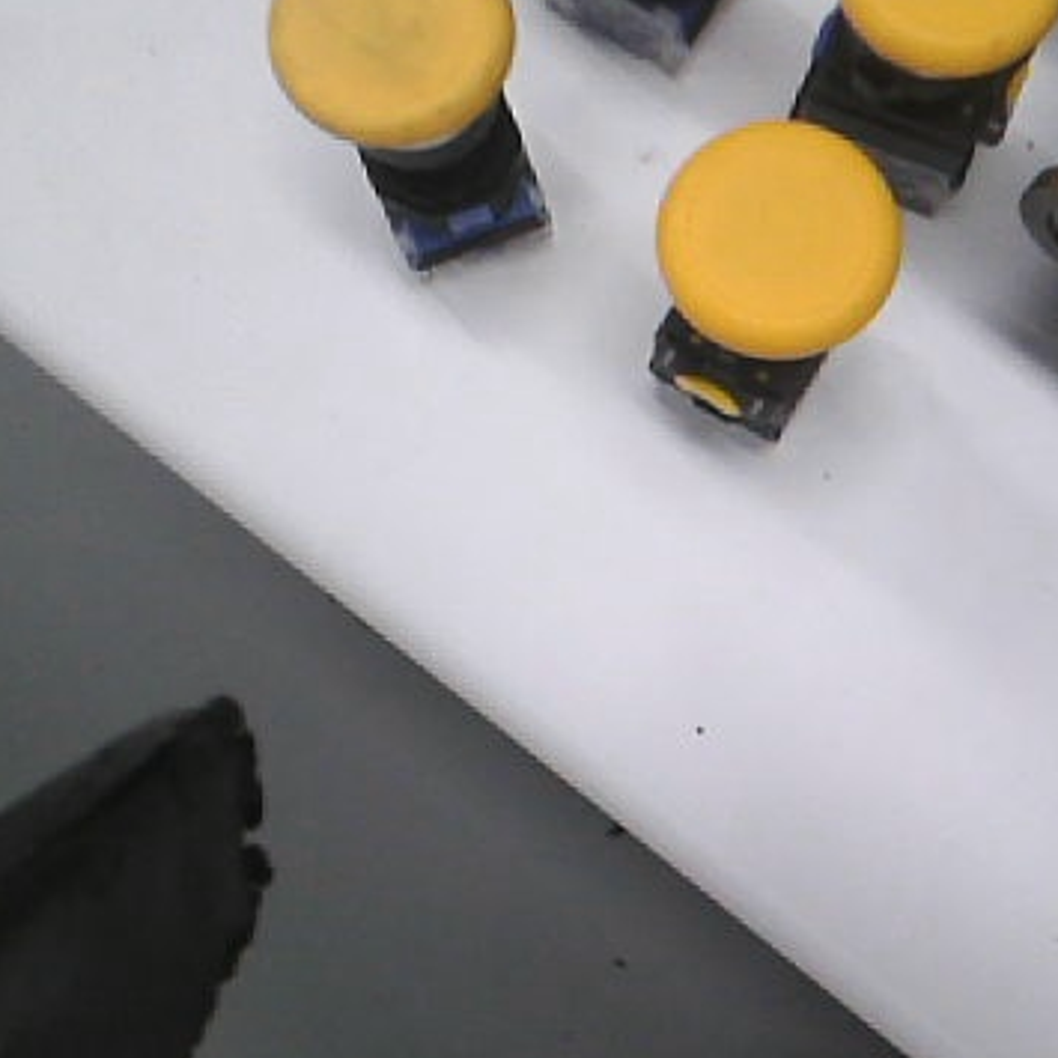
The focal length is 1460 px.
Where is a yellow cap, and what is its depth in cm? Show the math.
Location: (394, 25)
Edges: (269, 32), (514, 32)
Span in the image = 514 - 269 = 245 px
Real span: about 3.7 cm
Distance from the camera = focal length * real span / span in the image = 1460 * 3.7 / 245 = 22.0 cm
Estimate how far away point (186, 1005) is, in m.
0.091
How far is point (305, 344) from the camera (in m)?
0.292
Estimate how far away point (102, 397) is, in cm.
28.8
